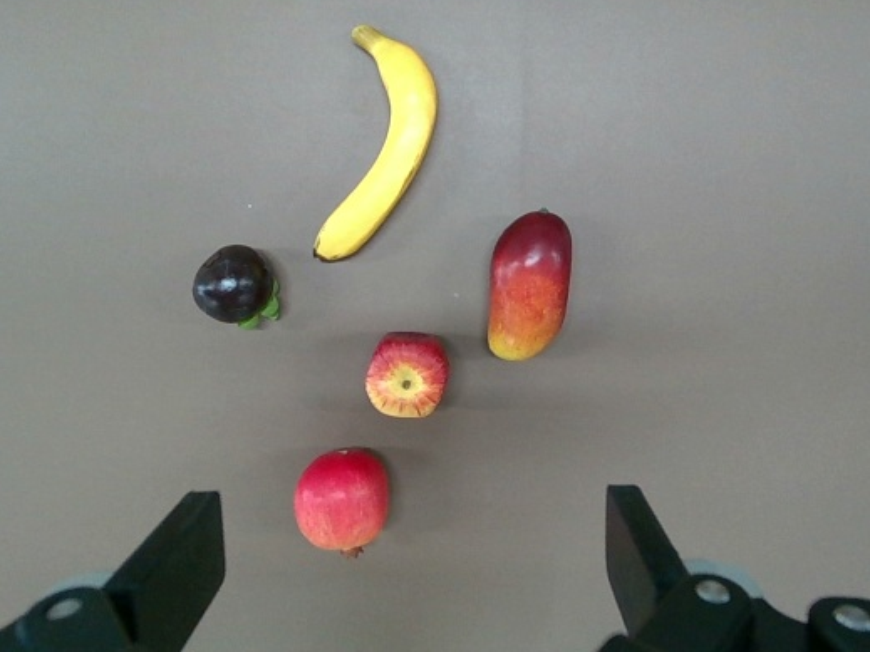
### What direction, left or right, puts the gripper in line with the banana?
Left, no doubt.

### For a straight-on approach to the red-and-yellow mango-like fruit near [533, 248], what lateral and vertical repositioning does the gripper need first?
Translate 6.6 centimeters right and 3.9 centimeters up.

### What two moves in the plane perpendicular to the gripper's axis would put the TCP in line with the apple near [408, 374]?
You'd move 2.9 centimeters left and 5.6 centimeters down.

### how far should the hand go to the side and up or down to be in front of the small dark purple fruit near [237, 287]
That's 16.2 centimeters left and 0.9 centimeters up.

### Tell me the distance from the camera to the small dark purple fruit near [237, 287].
50.0 centimeters, roughly.

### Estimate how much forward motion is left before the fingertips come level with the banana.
Looks like 35.4 centimeters.

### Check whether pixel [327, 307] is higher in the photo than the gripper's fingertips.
Yes.

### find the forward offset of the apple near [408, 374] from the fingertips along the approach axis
32.7 centimeters or so.

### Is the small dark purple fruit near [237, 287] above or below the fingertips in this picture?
The small dark purple fruit near [237, 287] appears above the fingertips in the picture.

